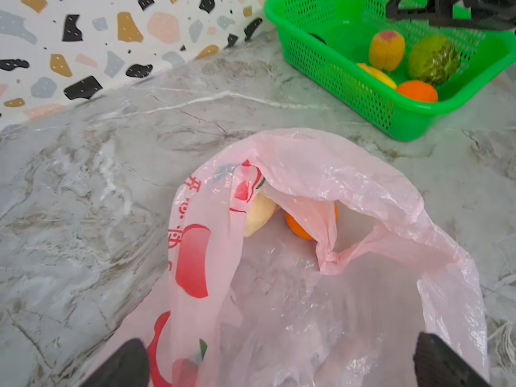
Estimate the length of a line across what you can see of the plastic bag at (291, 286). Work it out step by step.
True span ≈ 32.0 cm
Edge pixels: (152, 289), (478, 284)
Span in pixels = √((478 − 152)² + (289 − 284)²) = 326 px
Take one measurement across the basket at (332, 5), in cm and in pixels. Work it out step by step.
True span ≈ 36.4 cm
Edge pixels: (267, 0), (473, 95)
Span in pixels = √((473 − 267)² + (95 − 0)²) = 227 px
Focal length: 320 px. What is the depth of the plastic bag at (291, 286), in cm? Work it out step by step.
Distance = focal length × true span ÷ span in pixels = 320 × 32.0 ÷ 326 = 31.4 cm
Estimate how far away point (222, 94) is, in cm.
56.1
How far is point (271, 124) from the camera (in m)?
0.518
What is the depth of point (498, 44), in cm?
50.2
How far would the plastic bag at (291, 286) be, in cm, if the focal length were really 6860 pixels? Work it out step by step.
Distance = focal length × true span ÷ span in pixels = 6860 × 32.0 ÷ 326 = 673.4 cm
